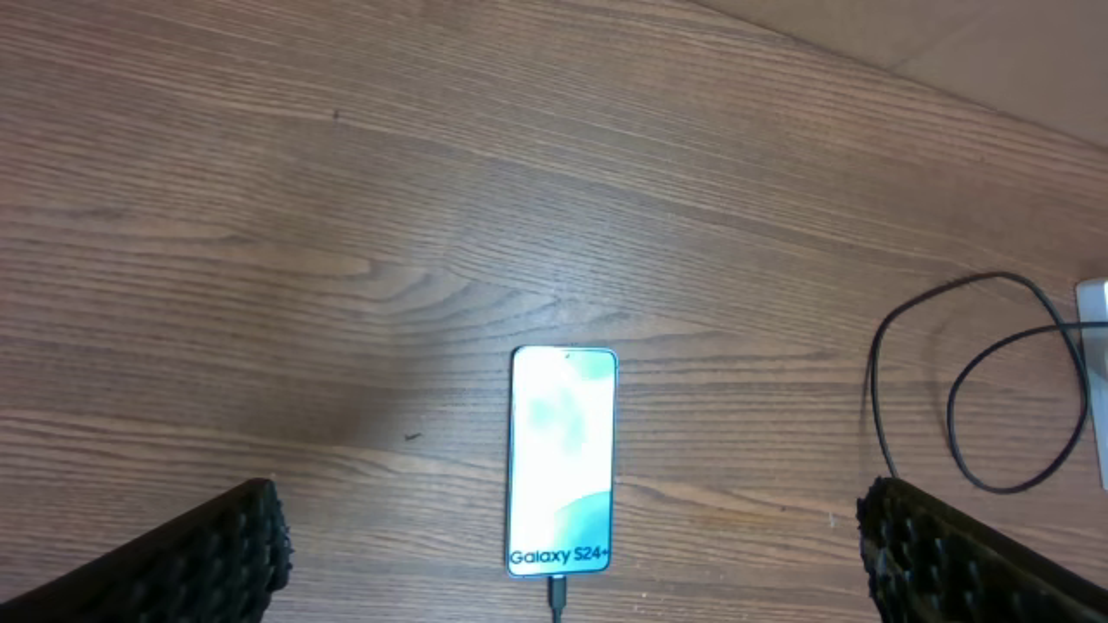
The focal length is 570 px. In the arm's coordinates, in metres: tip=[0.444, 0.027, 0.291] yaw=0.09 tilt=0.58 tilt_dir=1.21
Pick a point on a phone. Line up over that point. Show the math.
Phone: pixel (563, 378)
Going straight down, the gripper lands at: (431, 387)
Gap right in the picture ~ 0.089 m
Gap up in the picture ~ 0.007 m
Picture right, in the arm's axes = (cos(yaw), sin(yaw)) = (cos(0.09), sin(0.09)) = (0.996, 0.090)
Picture up, in the arm's axes = (-sin(yaw), cos(yaw)) = (-0.090, 0.996)
Move = gap right * picture right + gap up * picture up = 0.089 * (0.996, 0.090) + 0.007 * (-0.090, 0.996) = (0.088, 0.015) m
New position = tip + move = (0.444, 0.027) + (0.088, 0.015) = (0.532, 0.042) m
Distance to move = sqrt(0.088**2 + 0.015**2) = 0.089 m
Lined up already (within 0.02 m)? 0.089 >= 0.02, so no
